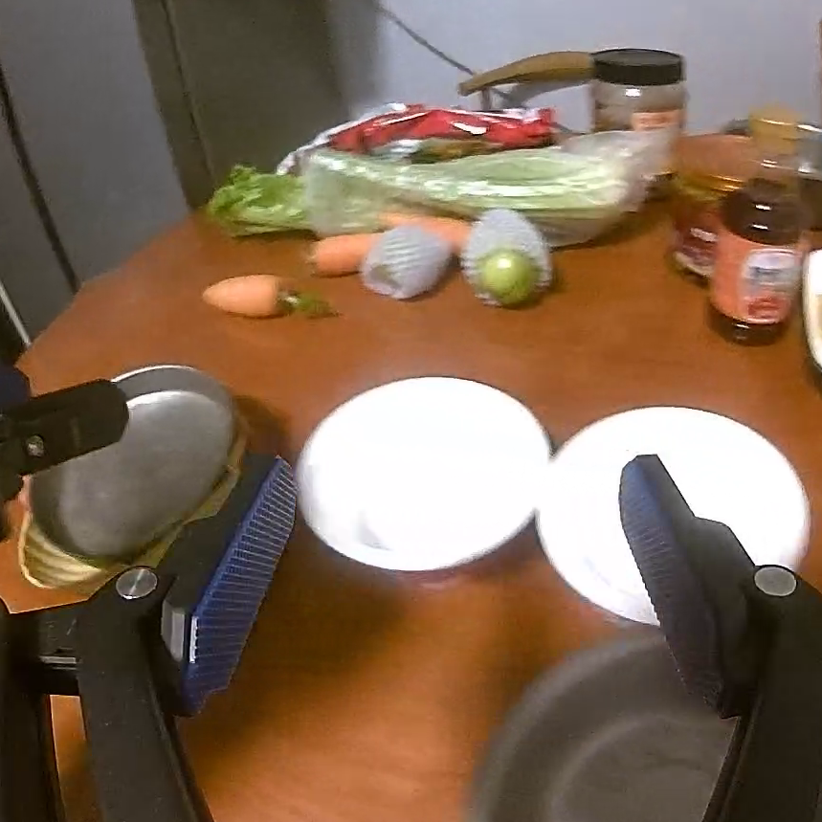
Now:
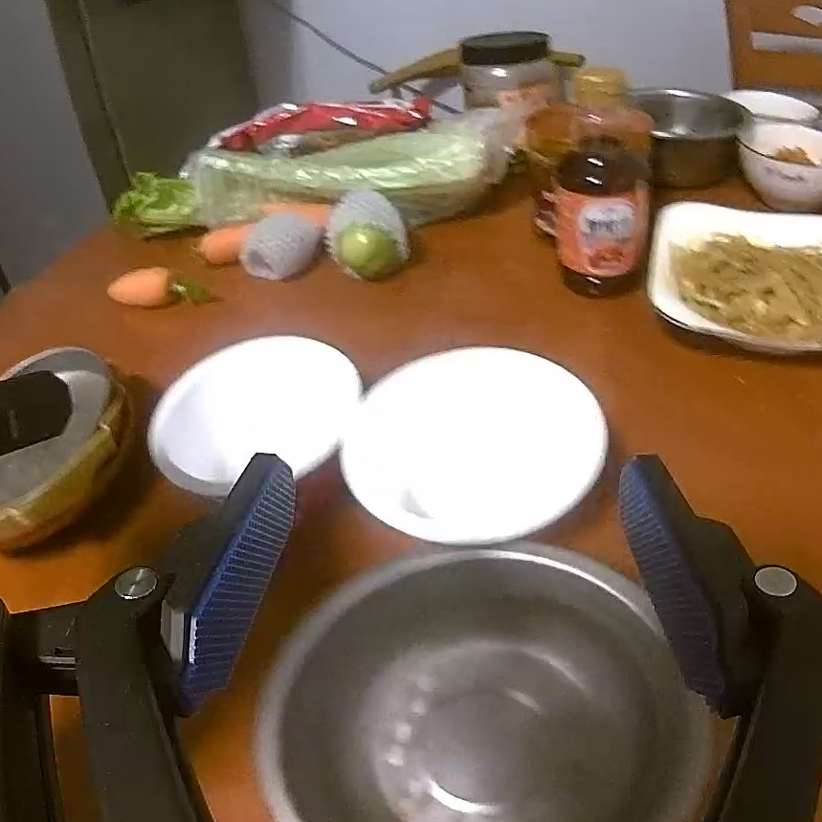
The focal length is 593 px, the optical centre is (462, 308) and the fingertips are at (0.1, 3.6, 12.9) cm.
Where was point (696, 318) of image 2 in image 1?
out of view
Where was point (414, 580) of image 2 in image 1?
[624, 663]
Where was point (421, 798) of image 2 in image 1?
out of view
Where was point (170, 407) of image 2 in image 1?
[317, 450]
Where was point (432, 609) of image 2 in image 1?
[626, 688]
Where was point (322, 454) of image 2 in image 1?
[516, 525]
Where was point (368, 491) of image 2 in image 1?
[573, 569]
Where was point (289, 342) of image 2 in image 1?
[455, 384]
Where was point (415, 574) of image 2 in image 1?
[626, 658]
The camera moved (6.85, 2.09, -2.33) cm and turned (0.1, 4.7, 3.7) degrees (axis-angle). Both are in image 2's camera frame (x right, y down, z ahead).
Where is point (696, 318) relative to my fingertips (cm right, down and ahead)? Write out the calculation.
In image 1: out of view, so can't triangulate
Depth ≈ 32.1 cm
Right of the camera ≈ 13.4 cm
Down from the camera ≈ 0.6 cm
Offset = (right, down, depth) - fingertips = (13.4, 0.6, 32.1) - (0.1, 3.6, 12.9) = (13.3, -3.0, 19.2) cm
Between the fingers? no
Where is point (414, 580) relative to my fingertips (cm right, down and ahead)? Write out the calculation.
In image 1: (624, 663)
Lens distortion: too large to triangulate
Depth ≈ 20.3 cm
Right of the camera ≈ -1.8 cm
Down from the camera ≈ 10.1 cm
Offset = (right, down, depth) - fingertips = (-1.8, 10.1, 20.3) - (0.1, 3.6, 12.9) = (-1.9, 6.5, 7.4) cm
Between the fingers? no
